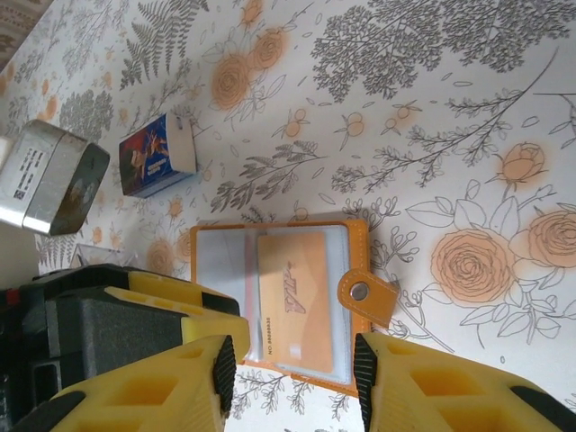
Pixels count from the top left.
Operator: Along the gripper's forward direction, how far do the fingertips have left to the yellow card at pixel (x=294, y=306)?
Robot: about 4.4 in
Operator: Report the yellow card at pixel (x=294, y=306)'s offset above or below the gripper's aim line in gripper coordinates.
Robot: down 3.0 in
